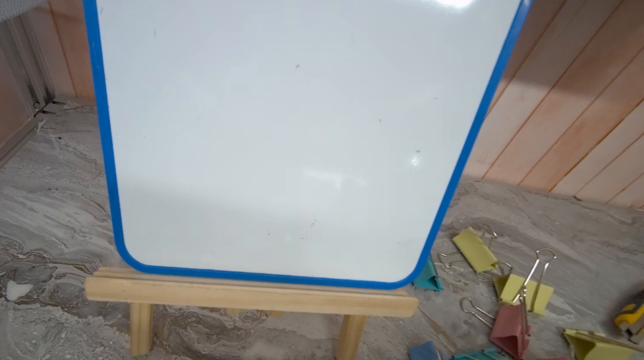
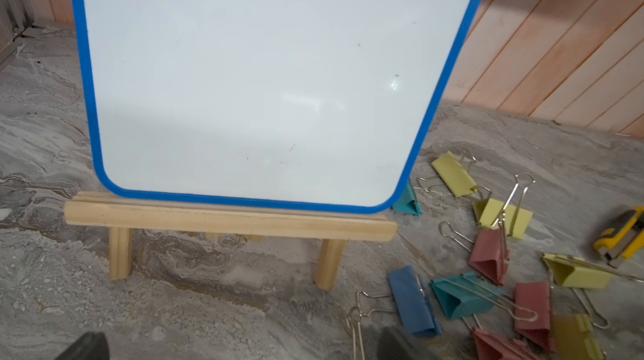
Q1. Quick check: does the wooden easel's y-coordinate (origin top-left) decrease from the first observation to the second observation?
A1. Yes

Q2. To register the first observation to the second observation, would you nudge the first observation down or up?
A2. Up

